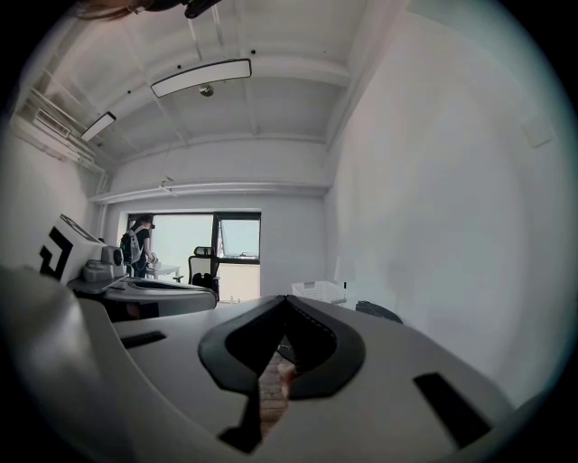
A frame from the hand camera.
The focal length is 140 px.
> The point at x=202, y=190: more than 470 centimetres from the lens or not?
Nope
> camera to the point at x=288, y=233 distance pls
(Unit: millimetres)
Roughly 2180 millimetres
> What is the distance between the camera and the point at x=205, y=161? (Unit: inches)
Roughly 82 inches
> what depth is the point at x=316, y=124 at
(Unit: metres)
Roughly 2.08 metres
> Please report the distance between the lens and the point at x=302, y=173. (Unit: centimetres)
Roughly 218 centimetres
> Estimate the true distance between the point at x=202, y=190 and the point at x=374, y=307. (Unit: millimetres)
Roughly 2528 millimetres
